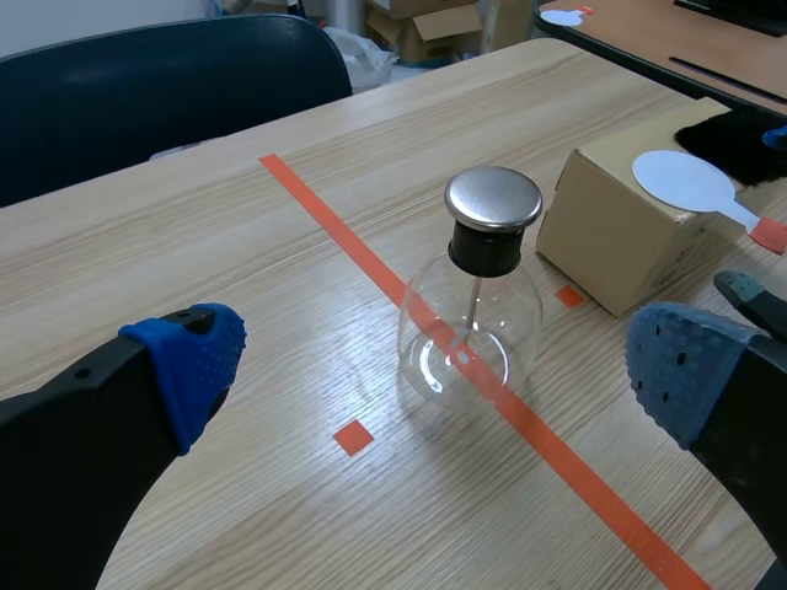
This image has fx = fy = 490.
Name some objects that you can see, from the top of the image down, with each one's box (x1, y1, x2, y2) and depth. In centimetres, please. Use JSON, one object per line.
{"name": "cardboard box", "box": [366, 5, 482, 64], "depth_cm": 201.9}
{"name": "white paddle", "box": [540, 6, 594, 27], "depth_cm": 78.8}
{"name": "black chair", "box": [0, 15, 352, 206], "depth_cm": 50.0}
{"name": "clear plastic bag", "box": [325, 27, 397, 93], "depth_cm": 202.3}
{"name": "cardboard box", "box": [536, 98, 785, 316], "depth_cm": 35.7}
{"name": "black fluffy brush", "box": [675, 107, 787, 187], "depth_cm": 36.5}
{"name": "white paddle", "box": [632, 150, 787, 254], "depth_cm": 33.7}
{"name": "orange tape strip", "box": [259, 155, 710, 590], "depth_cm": 27.9}
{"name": "clear glass bottle", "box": [397, 166, 542, 411], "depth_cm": 26.9}
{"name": "orange tape square", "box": [555, 285, 584, 309], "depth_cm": 40.5}
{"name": "orange tape square", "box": [333, 420, 374, 456], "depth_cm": 31.8}

